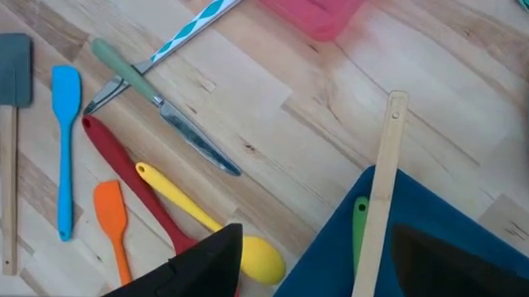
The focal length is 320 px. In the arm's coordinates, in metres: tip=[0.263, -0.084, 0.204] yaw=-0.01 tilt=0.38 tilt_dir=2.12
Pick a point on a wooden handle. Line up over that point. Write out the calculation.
Wooden handle: at (377, 219)
Spot straight below the gripper: (343, 191)
Offset right in the picture ~ 0.029 m
Offset up in the picture ~ -0.017 m
Picture right, in the arm's axes = (cos(yaw), sin(yaw)) = (cos(-0.01), sin(-0.01)) = (1.000, -0.010)
Picture up, in the arm's axes = (-sin(yaw), cos(yaw)) = (0.010, 1.000)
Move = offset right * picture right + offset up * picture up = 0.029 * (1.000, -0.010) + (-0.017) * (0.010, 1.000) = (0.029, -0.017) m
New position = tip + move = (0.263, -0.084) + (0.029, -0.017) = (0.292, -0.101) m
Length of the move = sqrt(0.029**2 + (-0.017)**2) = 0.034 m
Lined up to begin with (within 0.02 m)? 0.034 >= 0.02, so no
